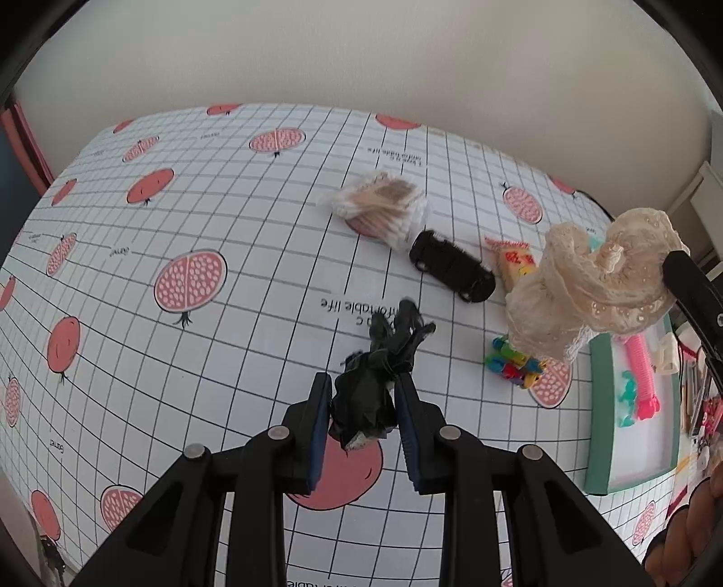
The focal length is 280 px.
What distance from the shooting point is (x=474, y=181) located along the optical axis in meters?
0.296

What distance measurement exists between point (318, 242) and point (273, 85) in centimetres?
39.9

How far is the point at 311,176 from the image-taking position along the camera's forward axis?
10.45 inches

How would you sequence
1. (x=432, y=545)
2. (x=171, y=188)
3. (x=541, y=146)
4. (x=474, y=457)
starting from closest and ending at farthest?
(x=474, y=457) < (x=432, y=545) < (x=171, y=188) < (x=541, y=146)

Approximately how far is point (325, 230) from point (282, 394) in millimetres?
142

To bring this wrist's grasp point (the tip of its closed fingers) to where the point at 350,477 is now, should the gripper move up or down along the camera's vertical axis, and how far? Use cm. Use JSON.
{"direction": "down", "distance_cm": 7.3}

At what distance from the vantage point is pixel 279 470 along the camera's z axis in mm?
66

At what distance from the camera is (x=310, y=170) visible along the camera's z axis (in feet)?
0.886

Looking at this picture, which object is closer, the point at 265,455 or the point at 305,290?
the point at 265,455

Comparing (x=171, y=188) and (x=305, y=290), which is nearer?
(x=305, y=290)

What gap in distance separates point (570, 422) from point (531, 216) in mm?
244

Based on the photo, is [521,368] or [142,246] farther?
[142,246]

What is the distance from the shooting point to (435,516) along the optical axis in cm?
14.8

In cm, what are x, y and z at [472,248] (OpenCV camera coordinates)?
(10.8, -6.0, 24.7)

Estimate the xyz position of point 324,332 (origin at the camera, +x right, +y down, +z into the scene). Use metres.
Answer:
(-0.026, 0.015, 0.197)

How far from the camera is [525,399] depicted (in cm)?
19.0

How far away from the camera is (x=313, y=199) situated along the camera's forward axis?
250 millimetres

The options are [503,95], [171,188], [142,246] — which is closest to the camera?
[142,246]

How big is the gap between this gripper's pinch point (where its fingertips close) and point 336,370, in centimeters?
5.8

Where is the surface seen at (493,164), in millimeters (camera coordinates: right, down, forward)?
(191, -210, 324)

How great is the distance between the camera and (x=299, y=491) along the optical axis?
0.215 feet

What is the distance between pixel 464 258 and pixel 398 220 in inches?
2.33

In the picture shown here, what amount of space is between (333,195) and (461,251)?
135mm

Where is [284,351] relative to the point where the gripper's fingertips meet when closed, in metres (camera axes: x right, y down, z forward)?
(-0.053, -0.007, 0.057)

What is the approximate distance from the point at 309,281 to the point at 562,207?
0.381 meters

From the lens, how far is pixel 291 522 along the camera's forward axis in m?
0.138

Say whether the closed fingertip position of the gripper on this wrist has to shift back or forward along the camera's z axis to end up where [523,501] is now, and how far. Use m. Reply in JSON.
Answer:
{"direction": "back", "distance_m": 0.081}
